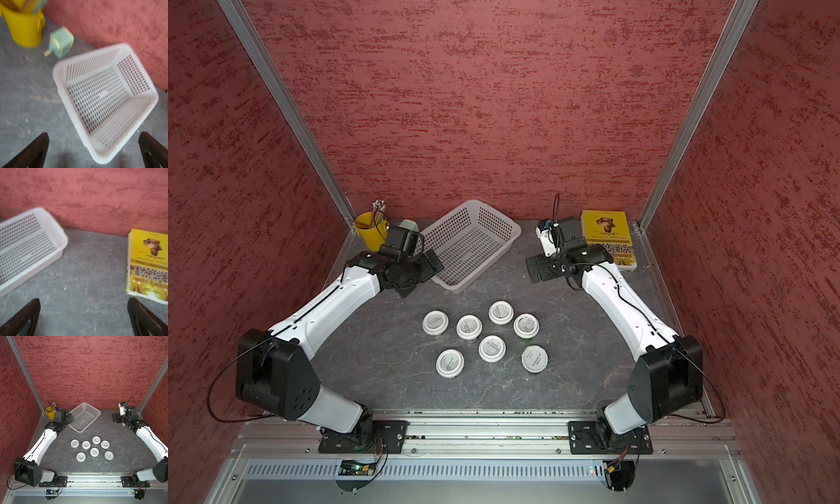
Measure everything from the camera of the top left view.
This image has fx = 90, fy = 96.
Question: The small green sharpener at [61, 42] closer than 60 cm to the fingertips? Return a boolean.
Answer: True

